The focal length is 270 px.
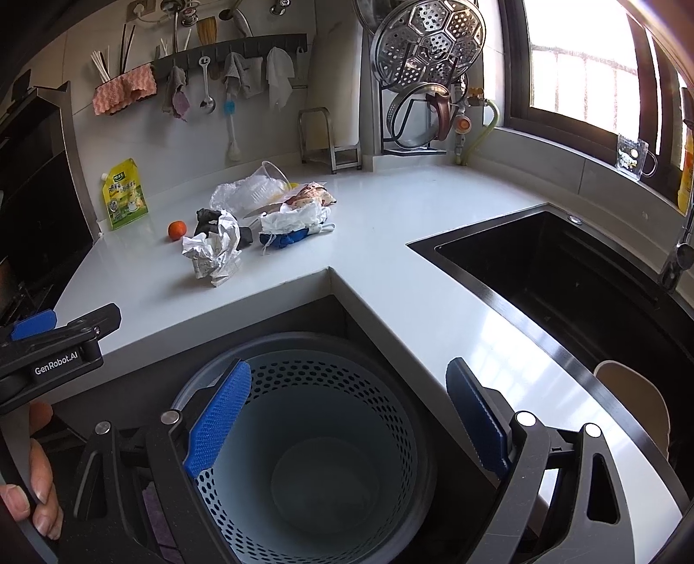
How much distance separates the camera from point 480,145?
0.595m

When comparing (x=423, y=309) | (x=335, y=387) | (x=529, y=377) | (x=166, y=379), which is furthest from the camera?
(x=335, y=387)

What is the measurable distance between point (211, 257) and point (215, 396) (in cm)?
20.5

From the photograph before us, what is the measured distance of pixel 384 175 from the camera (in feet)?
1.822

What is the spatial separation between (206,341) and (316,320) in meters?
0.129

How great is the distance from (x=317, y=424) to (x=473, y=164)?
2.472 ft

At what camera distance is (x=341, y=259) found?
287mm

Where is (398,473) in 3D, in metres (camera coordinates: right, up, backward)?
(0.057, -0.205, -0.255)

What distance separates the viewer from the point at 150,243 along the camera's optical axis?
1.266 feet

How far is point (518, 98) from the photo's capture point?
51.9cm

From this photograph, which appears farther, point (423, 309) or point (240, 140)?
point (240, 140)

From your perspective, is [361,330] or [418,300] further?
[361,330]

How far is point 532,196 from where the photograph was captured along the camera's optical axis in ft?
1.571

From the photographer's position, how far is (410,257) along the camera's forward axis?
11.13 inches

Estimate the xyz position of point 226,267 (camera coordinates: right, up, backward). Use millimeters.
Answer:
(-129, 30, -261)

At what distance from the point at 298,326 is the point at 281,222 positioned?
0.120 metres

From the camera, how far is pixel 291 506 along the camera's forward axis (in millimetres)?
317

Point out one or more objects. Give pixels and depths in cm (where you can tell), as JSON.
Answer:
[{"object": "black sink", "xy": [564, 277], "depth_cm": 42.3}, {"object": "wire rack", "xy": [414, 152]}, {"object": "perforated steel steamer plate", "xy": [429, 41]}, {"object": "window", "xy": [577, 65]}, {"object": "clear mug", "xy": [633, 156]}]
